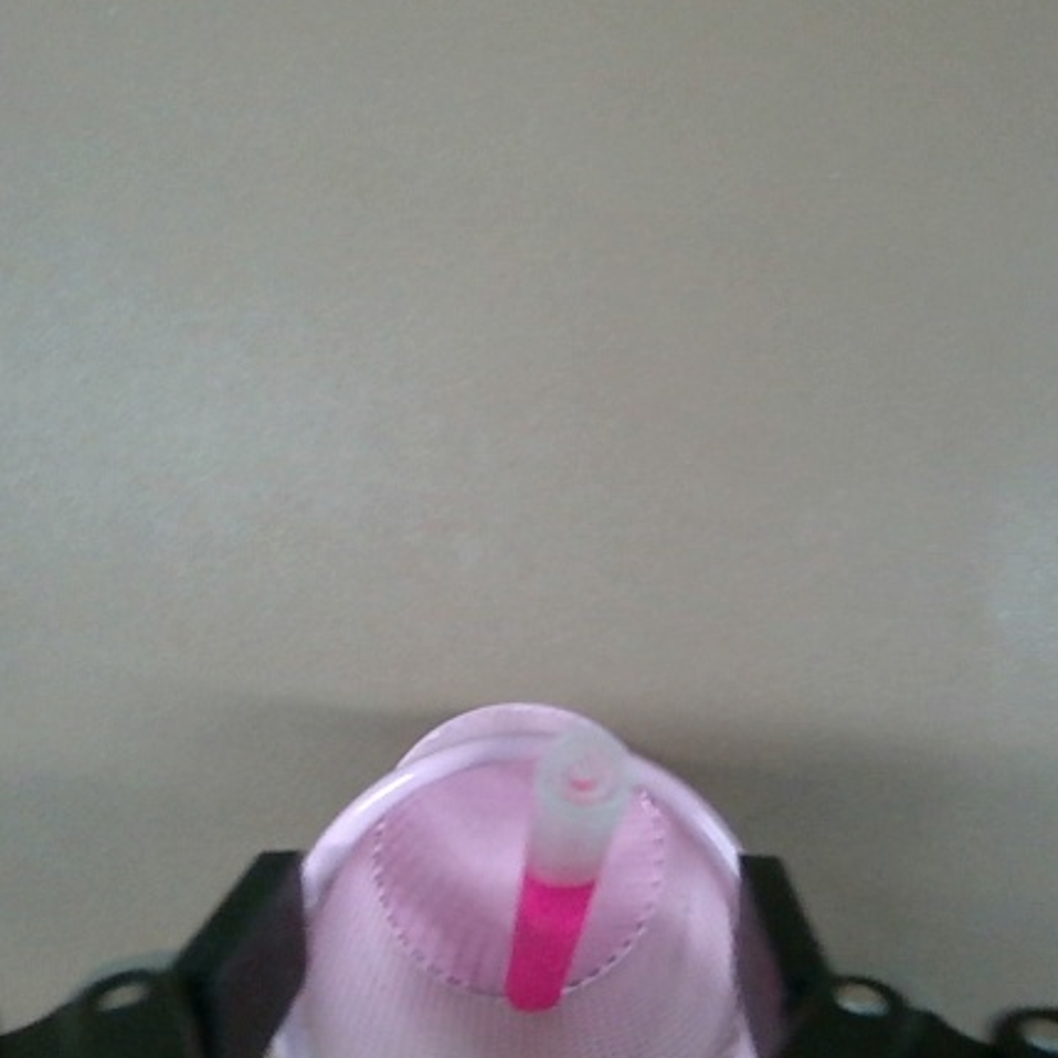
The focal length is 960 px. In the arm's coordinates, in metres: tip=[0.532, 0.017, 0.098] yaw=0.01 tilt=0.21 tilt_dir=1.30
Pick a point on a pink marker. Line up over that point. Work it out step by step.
Pink marker: pixel (580, 773)
Where the gripper would land: (520, 902)
Gap right in the picture ~ 0.010 m
Gap up in the picture ~ 0.028 m
Picture right, in the arm's axes = (cos(yaw), sin(yaw)) = (cos(0.01), sin(0.01)) = (1.000, 0.010)
Picture up, in the arm's axes = (-sin(yaw), cos(yaw)) = (-0.010, 1.000)
Move = gap right * picture right + gap up * picture up = 0.010 * (1.000, 0.010) + 0.028 * (-0.010, 1.000) = (0.010, 0.028) m
New position = tip + move = (0.532, 0.017) + (0.010, 0.028) = (0.542, 0.045) m
Distance to move = sqrt(0.010**2 + 0.028**2) = 0.030 m
Lined up before the move (within 0.02 m)? 0.030 >= 0.02, so no
